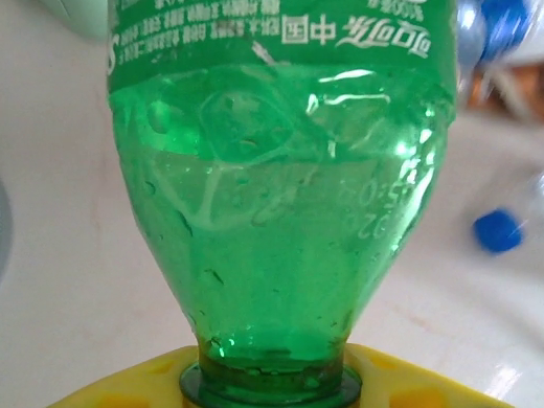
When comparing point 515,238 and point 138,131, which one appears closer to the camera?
point 138,131

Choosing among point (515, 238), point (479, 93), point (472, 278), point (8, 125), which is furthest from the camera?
point (8, 125)

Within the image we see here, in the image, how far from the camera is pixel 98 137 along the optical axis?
364mm

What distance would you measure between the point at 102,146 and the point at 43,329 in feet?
0.516

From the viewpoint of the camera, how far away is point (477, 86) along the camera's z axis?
34.2cm

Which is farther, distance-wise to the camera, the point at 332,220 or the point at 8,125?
the point at 8,125

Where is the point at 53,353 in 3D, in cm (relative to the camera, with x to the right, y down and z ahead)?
(-15.9, 10.9, 29.1)

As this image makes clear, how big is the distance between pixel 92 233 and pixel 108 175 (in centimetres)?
5.3

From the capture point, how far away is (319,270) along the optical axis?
6.3 cm

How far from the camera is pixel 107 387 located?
0.071 meters

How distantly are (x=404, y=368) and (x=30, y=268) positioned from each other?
322 mm

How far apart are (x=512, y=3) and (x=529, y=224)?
0.179 m

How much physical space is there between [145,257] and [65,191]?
0.095 metres

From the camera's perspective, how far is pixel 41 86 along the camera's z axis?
0.387m

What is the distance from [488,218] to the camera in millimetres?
304

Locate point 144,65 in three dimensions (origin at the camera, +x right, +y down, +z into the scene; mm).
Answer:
(-19, -21, 62)

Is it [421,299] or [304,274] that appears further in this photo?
[421,299]

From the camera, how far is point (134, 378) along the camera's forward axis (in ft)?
0.244

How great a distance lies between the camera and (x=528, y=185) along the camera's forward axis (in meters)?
0.343

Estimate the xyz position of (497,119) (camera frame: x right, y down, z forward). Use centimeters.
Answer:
(20.0, -7.5, 36.8)

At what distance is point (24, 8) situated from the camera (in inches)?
16.78

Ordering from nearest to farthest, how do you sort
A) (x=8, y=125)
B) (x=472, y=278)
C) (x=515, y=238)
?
(x=515, y=238) → (x=472, y=278) → (x=8, y=125)

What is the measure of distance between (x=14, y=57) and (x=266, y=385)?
455 millimetres
